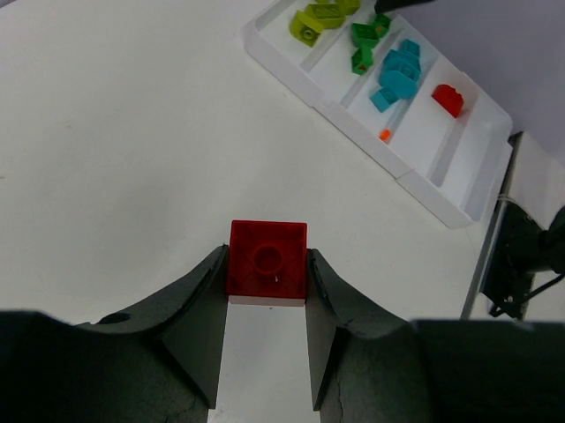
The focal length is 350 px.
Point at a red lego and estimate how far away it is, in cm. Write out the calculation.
Position in the image: (267, 250)
Opposite edges: (265, 304), (269, 222)
Size in pixels = sqrt((269 - 265)^2 + (304 - 222)^2) = 82 px
Actual size: about 3.4 cm
Depth = focal length * actual size / size in pixels = 350 * 3.4 / 82 = 14.5 cm
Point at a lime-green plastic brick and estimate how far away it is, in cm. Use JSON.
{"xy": [328, 15], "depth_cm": 55.1}
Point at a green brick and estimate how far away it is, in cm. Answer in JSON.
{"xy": [362, 59], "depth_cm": 53.8}
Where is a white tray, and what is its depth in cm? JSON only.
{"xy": [448, 160], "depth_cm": 55.8}
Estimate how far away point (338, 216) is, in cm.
47.0
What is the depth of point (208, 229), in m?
0.396
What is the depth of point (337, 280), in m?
0.105
